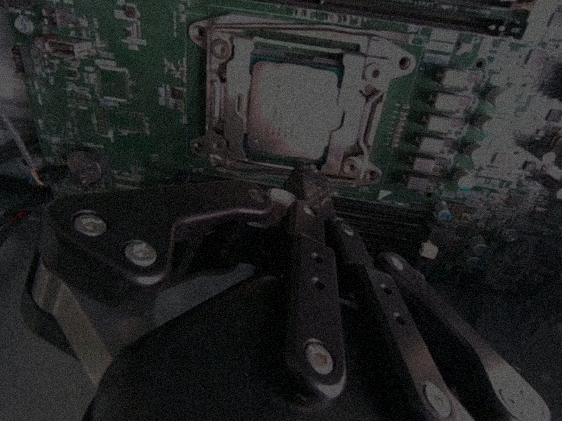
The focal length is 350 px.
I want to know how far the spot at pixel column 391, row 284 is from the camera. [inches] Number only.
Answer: 3.8
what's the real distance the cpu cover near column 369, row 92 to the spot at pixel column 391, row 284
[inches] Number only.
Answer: 3.9
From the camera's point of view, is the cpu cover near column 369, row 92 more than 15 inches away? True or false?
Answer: false
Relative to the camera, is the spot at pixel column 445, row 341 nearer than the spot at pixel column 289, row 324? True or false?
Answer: false
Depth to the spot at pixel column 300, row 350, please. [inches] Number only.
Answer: 2.5
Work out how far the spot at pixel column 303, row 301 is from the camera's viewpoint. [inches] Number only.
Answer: 2.9
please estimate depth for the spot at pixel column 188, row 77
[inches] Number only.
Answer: 6.7
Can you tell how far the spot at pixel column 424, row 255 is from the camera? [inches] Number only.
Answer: 7.2
